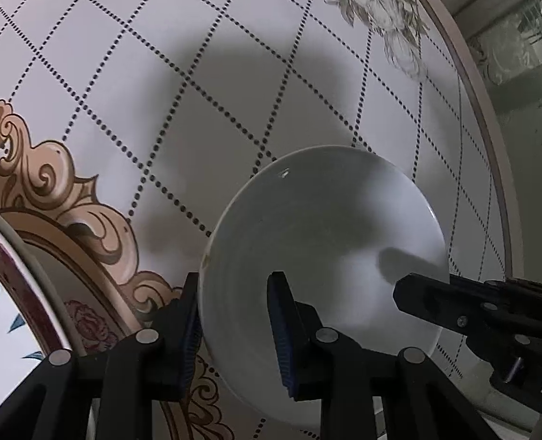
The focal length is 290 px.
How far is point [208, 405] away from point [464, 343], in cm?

22.7 cm

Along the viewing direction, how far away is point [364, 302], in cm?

14.4 cm

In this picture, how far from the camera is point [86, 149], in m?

0.138 m

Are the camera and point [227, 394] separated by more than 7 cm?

yes

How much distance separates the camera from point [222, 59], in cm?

16.4 cm

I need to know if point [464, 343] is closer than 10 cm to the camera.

no

